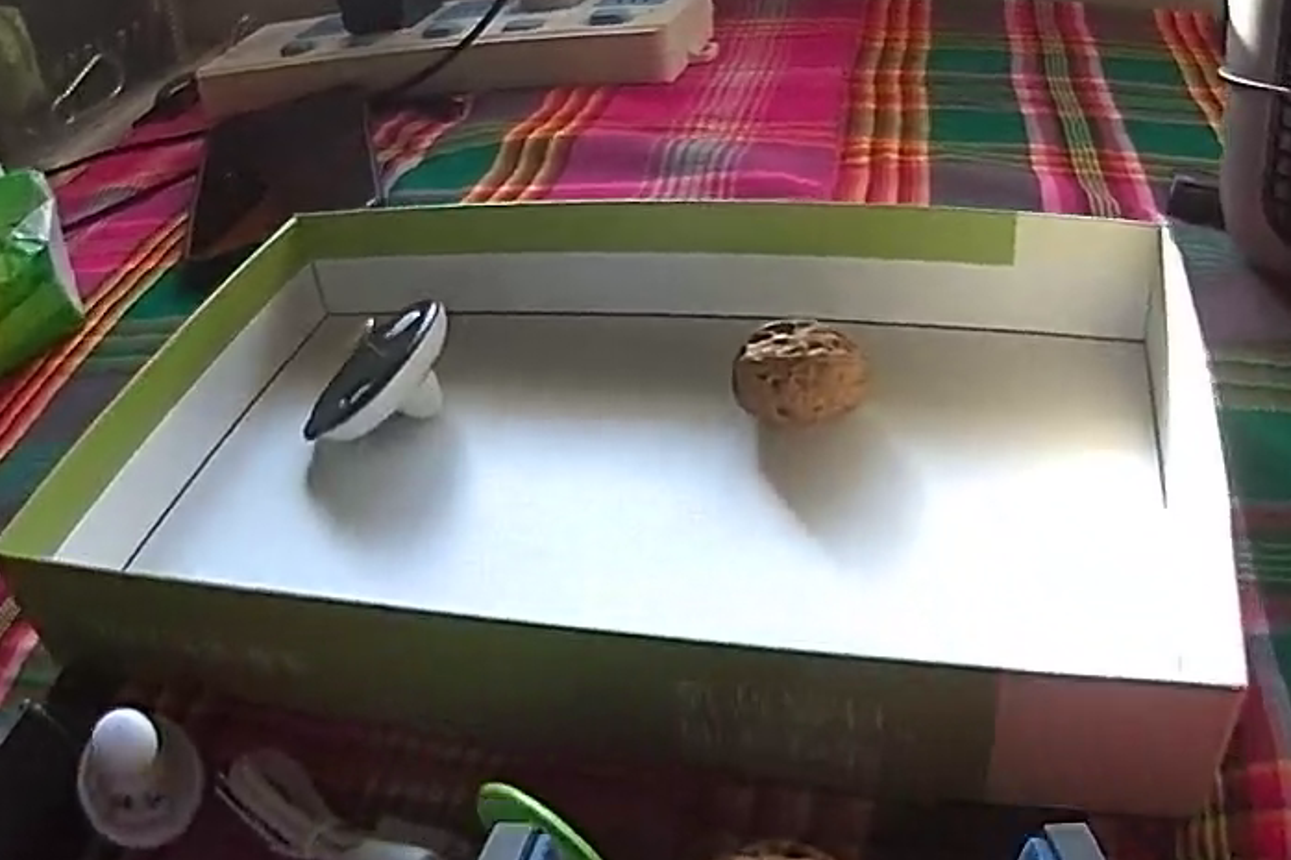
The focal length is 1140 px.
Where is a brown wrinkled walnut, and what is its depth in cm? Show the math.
Pixel: (803, 372)
Edges: (733, 374), (868, 374)
Size in pixels = 868 - 733 = 135 px
Real size ~ 3.0 cm
Distance = focal length * real size / size in pixels = 1140 * 3.0 / 135 = 25.3 cm
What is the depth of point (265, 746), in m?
0.19
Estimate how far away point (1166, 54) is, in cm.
45.9
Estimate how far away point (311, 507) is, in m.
0.25
